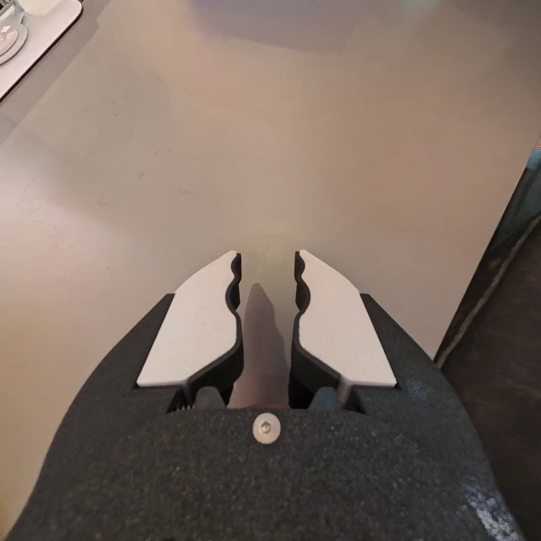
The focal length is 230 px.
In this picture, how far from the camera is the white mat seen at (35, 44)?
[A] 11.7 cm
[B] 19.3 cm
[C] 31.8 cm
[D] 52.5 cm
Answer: [C]
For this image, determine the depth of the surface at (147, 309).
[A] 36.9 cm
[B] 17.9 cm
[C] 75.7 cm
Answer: [B]
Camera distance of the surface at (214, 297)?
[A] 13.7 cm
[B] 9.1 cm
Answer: [B]
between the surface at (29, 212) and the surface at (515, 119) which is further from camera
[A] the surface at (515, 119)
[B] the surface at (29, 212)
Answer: [B]
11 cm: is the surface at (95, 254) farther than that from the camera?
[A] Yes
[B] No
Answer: [A]
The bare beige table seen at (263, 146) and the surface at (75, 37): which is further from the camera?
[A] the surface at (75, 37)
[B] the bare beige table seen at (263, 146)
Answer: [A]
